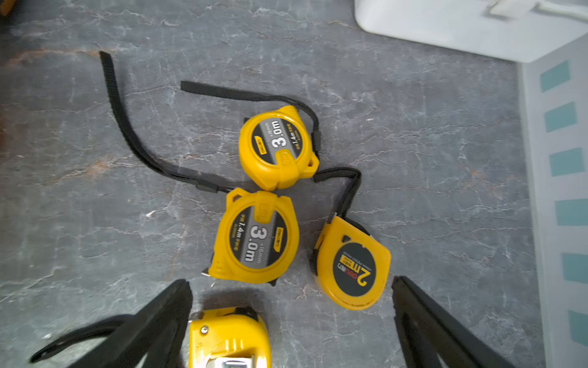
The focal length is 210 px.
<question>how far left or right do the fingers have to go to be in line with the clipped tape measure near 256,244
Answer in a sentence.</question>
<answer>I'd say 2.5cm to the left.</answer>
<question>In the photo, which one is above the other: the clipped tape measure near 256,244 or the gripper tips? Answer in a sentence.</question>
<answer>In the photo, the clipped tape measure near 256,244 is above the gripper tips.</answer>
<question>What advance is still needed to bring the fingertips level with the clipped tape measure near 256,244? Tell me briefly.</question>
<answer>Approximately 4.7cm.</answer>
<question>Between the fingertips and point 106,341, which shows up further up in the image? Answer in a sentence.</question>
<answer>The fingertips are further up in the image.</answer>
